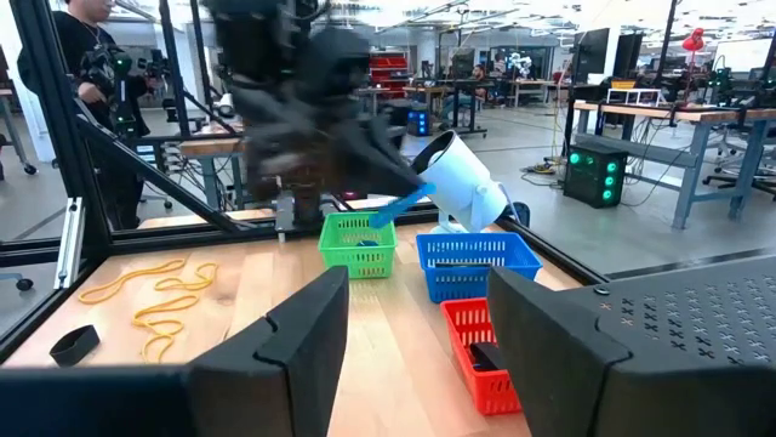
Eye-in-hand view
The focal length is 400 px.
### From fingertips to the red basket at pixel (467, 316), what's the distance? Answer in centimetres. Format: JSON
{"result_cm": 33.3}

